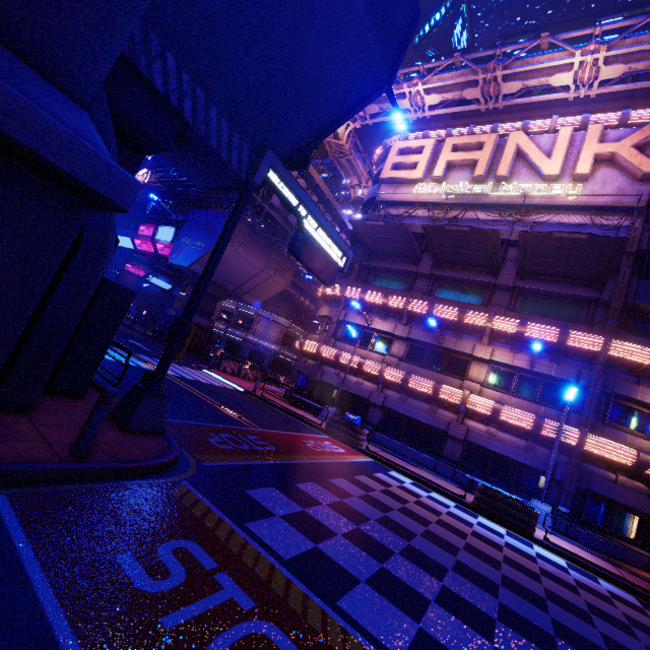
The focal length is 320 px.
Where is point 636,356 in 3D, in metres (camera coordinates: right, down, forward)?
(14.46, 1.49, 15.10)

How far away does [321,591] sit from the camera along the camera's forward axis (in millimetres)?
4391

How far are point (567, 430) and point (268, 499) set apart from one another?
1521 cm

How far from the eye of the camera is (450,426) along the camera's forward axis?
59.8 feet

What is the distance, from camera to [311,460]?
10875 mm

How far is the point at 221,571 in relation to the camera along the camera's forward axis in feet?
13.2

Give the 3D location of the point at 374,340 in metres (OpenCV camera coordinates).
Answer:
(3.46, 1.11, 22.84)

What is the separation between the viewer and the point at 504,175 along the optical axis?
20.0 metres

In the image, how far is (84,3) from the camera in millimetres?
3975

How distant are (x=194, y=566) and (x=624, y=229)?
23584 millimetres

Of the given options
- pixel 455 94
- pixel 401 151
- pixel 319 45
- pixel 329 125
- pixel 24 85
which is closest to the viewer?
pixel 24 85

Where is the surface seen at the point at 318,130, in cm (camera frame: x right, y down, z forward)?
(-19, -570, 952)

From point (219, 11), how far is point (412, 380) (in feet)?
57.7

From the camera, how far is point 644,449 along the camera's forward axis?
1475 cm

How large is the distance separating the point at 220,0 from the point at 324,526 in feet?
35.7

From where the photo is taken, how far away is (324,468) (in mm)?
10539

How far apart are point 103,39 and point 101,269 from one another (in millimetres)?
3531

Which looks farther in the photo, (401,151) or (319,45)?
(401,151)

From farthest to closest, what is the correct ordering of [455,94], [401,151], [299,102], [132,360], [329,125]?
[401,151] > [455,94] > [132,360] > [329,125] > [299,102]

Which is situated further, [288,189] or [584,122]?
[584,122]

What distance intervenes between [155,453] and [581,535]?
18.2m

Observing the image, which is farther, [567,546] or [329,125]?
[567,546]

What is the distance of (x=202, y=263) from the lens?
30828 millimetres
